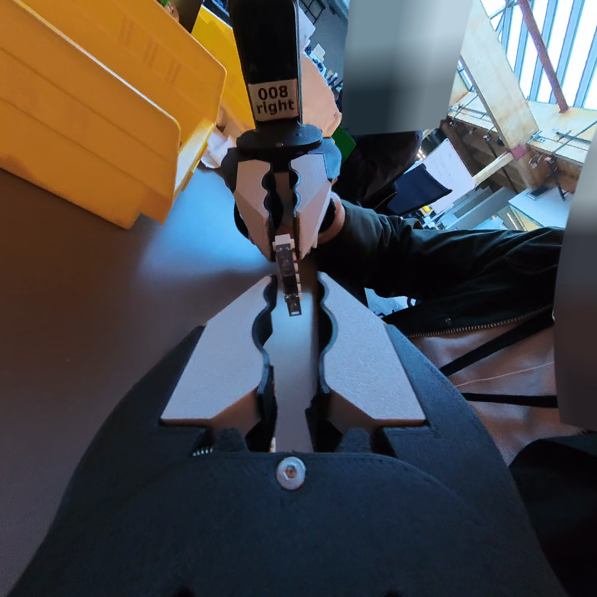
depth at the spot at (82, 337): 0.142 m
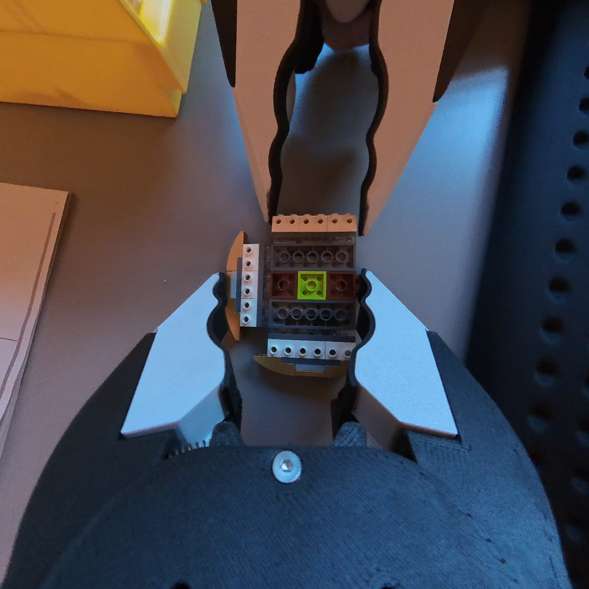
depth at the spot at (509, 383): 0.125 m
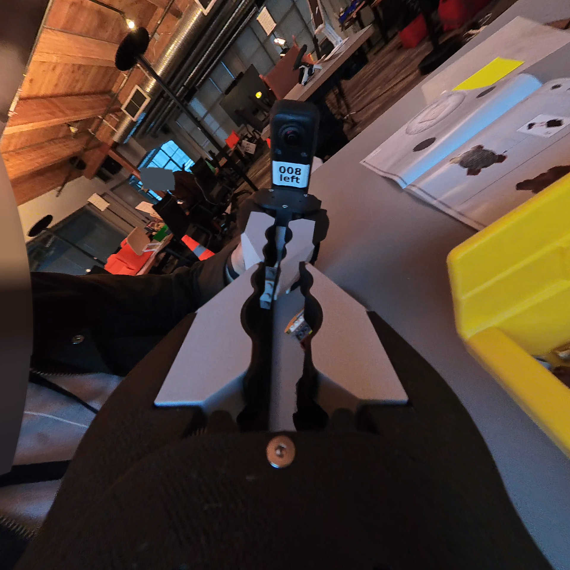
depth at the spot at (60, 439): 0.253 m
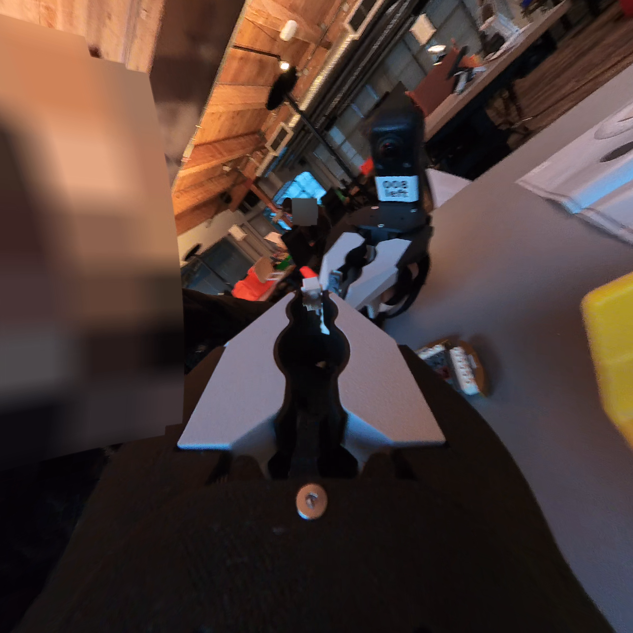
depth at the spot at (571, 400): 0.163 m
